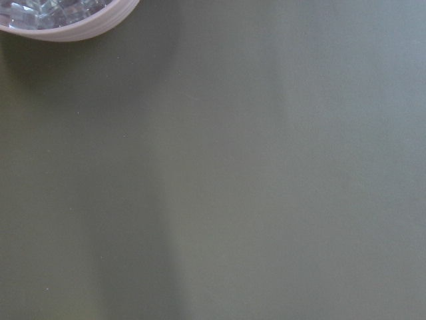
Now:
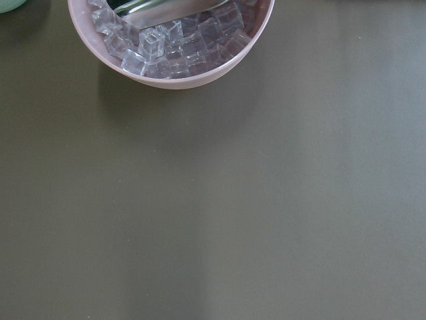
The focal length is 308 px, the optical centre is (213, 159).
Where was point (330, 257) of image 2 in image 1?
[274, 188]
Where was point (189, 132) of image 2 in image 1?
[111, 86]
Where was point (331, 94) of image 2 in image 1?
[253, 20]
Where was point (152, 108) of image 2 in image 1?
[66, 67]
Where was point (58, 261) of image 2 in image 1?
[5, 241]
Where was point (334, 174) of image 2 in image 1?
[268, 105]
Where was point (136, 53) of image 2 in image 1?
[24, 7]
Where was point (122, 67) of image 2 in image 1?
[9, 24]
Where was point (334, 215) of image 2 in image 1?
[273, 146]
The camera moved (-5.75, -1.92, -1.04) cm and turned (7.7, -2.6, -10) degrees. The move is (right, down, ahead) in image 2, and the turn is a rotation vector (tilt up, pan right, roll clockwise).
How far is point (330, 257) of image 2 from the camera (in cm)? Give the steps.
Same point in image 1: (274, 188)
Lens distortion: small
With the camera's turn undone = (274, 188) rotated by (-7.7, 2.6, 10) degrees = (280, 243)
Disparity in x = 280 - 330 = -50 px
Pixels from centre = 280 - 213 = 67 px
Depth = (focal length * move right - pixels from centre * move ahead) / disparity = (308 * (-5.75) - 67 * (-1.04)) / (-50) = (-1771 - (-69.68)) / (-50) = -1701.32 / (-50) = 34.0 cm
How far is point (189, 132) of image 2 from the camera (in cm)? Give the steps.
Same point in image 1: (111, 86)
Lens distortion: small
With the camera's turn undone = (111, 86) rotated by (-7.7, 2.6, 10) degrees = (139, 114)
Disparity in x = 139 - 189 = -50 px
Pixels from centre = 139 - 213 = -74 px
Depth = (focal length * move right - pixels from centre * move ahead) / disparity = (308 * (-5.75) - (-74) * (-1.04)) / (-50) = (-1771 - 76.96) / (-50) = -1847.96 / (-50) = 37.0 cm
